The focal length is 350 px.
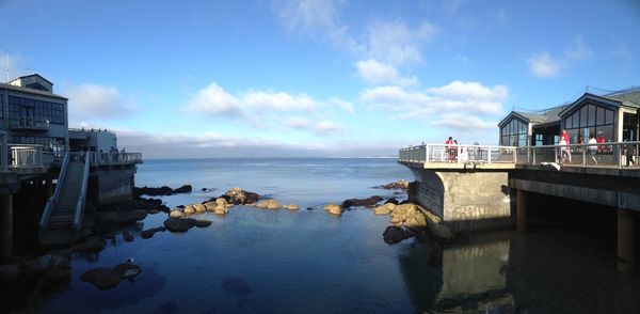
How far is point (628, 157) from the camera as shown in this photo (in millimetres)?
14320

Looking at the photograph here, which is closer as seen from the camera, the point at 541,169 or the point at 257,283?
the point at 257,283

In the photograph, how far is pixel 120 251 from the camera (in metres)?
20.0

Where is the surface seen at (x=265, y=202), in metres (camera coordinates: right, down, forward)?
(-5.68, 4.69, 35.88)

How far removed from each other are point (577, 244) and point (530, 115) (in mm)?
11938

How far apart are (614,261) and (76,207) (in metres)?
29.4

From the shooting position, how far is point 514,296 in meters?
13.2

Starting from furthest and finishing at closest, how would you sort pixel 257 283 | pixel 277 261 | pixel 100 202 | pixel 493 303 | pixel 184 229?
pixel 100 202 > pixel 184 229 > pixel 277 261 > pixel 257 283 > pixel 493 303

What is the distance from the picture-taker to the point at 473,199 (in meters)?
20.3

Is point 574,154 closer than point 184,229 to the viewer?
Yes

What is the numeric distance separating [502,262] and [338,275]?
26.3ft

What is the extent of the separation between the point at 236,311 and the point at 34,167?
613 inches

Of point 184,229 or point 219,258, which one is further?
point 184,229

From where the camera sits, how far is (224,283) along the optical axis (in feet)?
49.6

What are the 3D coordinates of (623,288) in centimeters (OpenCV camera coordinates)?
(1128, 490, 1290)

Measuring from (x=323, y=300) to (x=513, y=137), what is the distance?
73.8 ft

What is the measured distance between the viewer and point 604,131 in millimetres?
19234

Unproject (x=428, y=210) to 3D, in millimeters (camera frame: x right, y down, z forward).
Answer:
(7539, 3751, 24156)

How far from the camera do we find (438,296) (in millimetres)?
13672

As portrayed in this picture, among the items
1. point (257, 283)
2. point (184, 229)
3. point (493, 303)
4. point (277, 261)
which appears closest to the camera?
point (493, 303)

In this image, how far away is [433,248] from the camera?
18797 millimetres

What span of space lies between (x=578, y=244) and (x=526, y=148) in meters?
5.74

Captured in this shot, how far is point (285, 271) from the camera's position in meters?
16.5
